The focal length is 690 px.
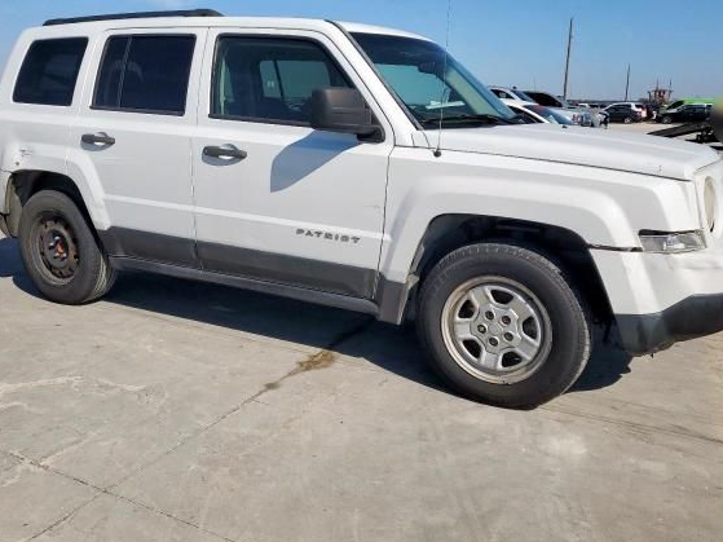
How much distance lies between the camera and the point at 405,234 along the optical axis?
11.8ft

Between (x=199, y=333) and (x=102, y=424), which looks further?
(x=199, y=333)

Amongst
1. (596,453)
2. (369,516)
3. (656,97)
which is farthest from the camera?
(656,97)

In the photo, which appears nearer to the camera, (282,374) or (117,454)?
(117,454)

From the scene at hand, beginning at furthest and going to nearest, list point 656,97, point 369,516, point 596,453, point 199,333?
point 656,97, point 199,333, point 596,453, point 369,516

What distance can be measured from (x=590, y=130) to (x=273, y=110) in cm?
189

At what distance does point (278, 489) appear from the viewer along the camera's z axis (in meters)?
2.83

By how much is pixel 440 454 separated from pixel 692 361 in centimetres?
211

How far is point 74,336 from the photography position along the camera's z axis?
177 inches

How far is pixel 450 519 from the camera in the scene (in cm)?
267

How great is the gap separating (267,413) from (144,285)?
2.74 meters

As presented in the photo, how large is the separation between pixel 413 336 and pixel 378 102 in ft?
5.61

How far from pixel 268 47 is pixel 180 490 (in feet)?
8.40

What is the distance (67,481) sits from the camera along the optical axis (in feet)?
9.34

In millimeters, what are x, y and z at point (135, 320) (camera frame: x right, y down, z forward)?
(-1592, 346, 4861)

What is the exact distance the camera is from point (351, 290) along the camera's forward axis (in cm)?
388

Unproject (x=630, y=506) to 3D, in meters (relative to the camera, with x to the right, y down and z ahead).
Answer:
(1.08, 0.94, 2.77)

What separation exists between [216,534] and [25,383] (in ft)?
6.00

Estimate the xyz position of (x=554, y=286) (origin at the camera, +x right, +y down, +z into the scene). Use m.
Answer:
(0.93, 0.07, 3.33)

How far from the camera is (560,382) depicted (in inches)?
135

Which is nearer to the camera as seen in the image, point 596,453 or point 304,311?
point 596,453

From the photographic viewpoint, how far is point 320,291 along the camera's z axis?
400cm

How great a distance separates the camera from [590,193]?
125 inches
